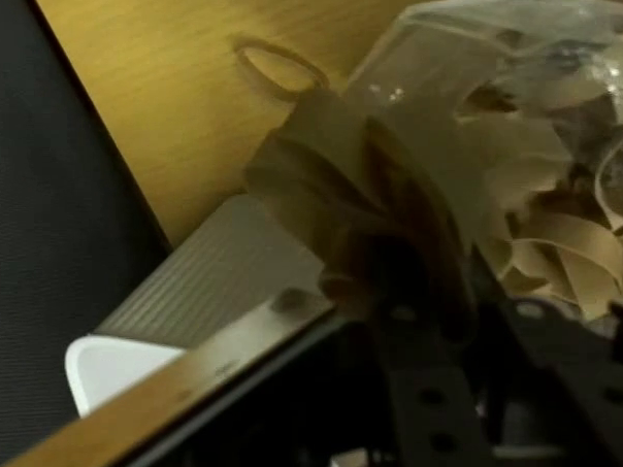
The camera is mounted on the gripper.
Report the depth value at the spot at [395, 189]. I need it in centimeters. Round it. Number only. 15
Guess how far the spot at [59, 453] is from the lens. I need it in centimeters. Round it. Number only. 9
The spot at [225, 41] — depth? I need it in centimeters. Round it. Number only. 42
